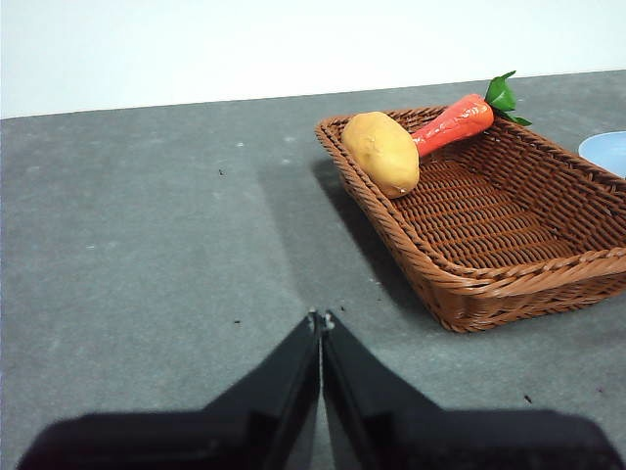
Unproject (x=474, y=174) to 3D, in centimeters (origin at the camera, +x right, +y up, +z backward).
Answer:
(15.9, 6.3, -45.9)

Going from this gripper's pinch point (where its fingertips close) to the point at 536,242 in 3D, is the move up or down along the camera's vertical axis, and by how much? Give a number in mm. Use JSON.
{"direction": "up", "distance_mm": 24}

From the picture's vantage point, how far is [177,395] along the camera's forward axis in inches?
9.92

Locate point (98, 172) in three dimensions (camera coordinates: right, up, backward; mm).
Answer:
(-243, 69, -488)

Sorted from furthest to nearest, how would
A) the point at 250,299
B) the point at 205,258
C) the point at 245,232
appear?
the point at 245,232
the point at 205,258
the point at 250,299

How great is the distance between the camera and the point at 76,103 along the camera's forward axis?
2.156 feet

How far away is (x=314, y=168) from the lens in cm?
50.0

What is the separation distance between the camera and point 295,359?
3.83 inches

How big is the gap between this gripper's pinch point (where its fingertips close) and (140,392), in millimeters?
177

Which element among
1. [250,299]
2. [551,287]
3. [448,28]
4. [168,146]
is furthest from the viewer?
[448,28]

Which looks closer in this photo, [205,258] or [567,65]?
[205,258]

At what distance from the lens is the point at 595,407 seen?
244mm

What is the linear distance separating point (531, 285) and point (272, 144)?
395 millimetres

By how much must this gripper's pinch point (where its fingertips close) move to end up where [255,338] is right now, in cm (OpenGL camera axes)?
(-4.3, -3.7, -16.4)

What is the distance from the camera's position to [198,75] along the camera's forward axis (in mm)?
680

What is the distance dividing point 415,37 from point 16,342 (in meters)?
0.698

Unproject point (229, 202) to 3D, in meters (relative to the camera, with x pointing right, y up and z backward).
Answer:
(-0.090, 0.033, -0.436)

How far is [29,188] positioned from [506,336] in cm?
46.5

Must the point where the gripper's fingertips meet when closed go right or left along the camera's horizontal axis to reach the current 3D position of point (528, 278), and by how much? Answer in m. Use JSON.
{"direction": "right", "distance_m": 0.108}

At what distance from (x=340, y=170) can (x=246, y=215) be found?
0.339 feet

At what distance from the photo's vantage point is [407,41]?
0.740 m

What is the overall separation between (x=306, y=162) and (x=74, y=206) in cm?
24.3

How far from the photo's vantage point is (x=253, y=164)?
1.680ft

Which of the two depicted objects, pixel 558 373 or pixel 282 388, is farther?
pixel 558 373

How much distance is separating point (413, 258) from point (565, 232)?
0.575 ft

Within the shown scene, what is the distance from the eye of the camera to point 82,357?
274mm

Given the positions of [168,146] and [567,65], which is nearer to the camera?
[168,146]
